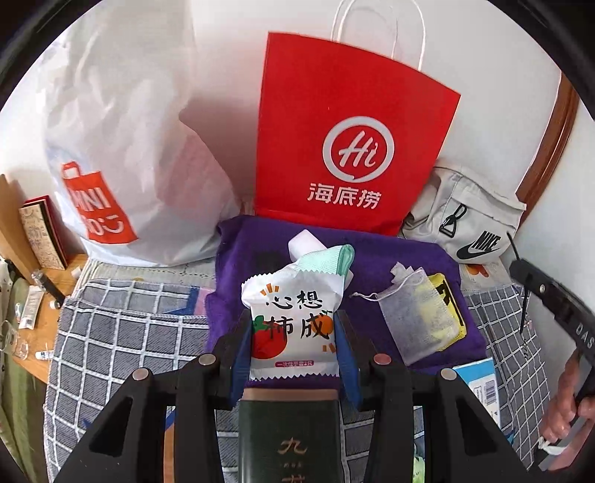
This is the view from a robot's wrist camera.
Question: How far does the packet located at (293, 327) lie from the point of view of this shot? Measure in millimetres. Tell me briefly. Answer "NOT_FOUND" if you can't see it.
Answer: 108 mm, roughly.

